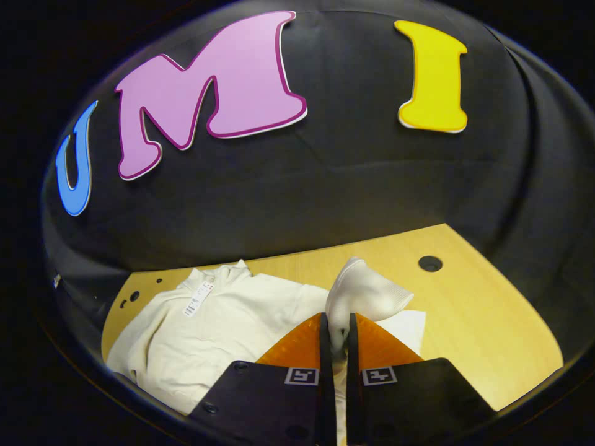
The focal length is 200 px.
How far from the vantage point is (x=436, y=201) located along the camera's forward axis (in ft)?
1.304

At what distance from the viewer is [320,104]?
259mm

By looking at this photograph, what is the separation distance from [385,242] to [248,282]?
1.117 feet

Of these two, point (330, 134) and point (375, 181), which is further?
point (375, 181)

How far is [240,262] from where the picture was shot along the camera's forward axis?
483 millimetres

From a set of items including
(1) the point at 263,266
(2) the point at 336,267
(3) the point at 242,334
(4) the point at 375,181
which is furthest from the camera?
(1) the point at 263,266

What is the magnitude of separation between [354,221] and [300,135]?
237 mm

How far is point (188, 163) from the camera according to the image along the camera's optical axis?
0.300 metres

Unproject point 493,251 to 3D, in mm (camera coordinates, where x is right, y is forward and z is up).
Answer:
(645, 416, -106)

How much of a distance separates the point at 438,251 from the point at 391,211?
160mm

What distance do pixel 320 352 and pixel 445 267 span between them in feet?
1.273

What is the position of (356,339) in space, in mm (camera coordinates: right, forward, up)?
(31, 93, -77)

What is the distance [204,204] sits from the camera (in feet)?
1.184

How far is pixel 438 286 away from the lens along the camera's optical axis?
292 millimetres

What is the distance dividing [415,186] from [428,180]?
0.037 metres

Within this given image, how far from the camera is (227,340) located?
282 millimetres

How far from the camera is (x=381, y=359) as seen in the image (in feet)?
0.225

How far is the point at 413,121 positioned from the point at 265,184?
0.983 feet

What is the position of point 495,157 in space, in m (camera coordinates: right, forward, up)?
(0.508, 0.299, 0.214)

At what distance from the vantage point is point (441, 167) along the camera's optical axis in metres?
0.336

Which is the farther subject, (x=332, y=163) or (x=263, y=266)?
(x=263, y=266)

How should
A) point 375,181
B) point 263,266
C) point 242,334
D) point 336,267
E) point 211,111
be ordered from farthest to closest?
point 263,266 → point 336,267 → point 375,181 → point 242,334 → point 211,111

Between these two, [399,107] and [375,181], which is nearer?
[399,107]
